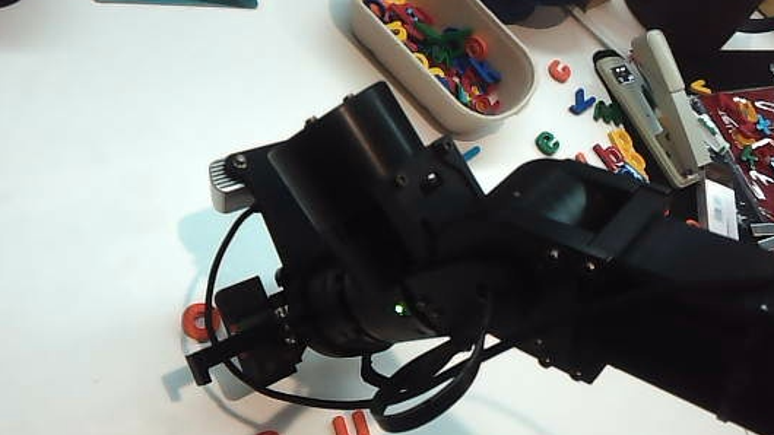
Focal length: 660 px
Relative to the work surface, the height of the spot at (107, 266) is 0.0 cm.
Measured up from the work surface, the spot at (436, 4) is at 1.9 cm.
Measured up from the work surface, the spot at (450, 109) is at 3.1 cm.
